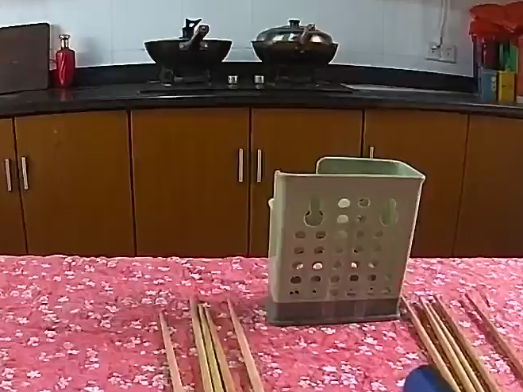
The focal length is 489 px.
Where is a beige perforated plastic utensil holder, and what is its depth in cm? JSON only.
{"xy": [338, 245], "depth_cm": 39.4}
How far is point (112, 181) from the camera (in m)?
1.469
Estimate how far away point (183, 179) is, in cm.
147.7
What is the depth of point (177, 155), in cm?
145.0
